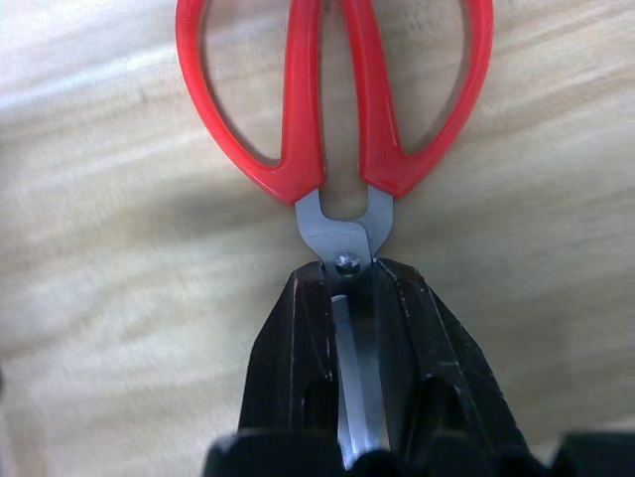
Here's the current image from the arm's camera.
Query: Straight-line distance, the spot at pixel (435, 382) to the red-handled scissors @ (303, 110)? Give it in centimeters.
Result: Approximately 8 centimetres
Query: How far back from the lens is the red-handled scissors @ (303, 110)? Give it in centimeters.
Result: Approximately 11 centimetres
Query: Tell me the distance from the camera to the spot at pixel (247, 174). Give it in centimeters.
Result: Approximately 11 centimetres
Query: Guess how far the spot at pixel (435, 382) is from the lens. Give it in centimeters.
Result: Approximately 6 centimetres
